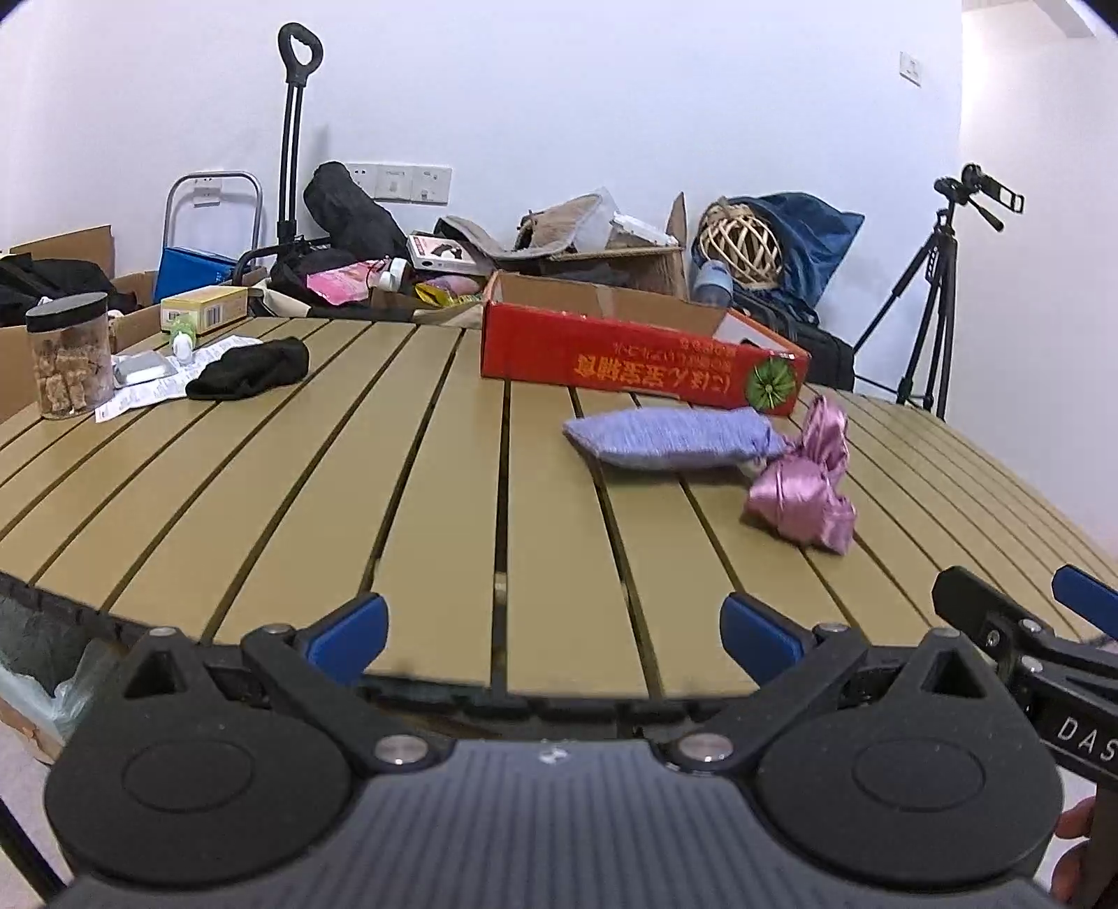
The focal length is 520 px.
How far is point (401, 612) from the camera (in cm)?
20.7
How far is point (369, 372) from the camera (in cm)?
46.1
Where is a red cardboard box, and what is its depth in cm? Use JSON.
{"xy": [629, 357], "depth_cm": 47.9}
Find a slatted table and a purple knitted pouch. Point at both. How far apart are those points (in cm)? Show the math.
Slatted table: at (434, 490), depth ≈ 29.8 cm
Purple knitted pouch: at (675, 438), depth ≈ 32.6 cm
Gap across the image ≈ 15.0 cm
Depth gap = 32.6 - 29.8 = 2.8 cm
Distance = sqrt(gap across the image^2 + depth gap^2) = sqrt(15.0^2 + 2.8^2) = 15.3 cm
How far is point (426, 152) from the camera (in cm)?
102.3
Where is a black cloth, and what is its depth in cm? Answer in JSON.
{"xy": [252, 368], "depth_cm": 38.1}
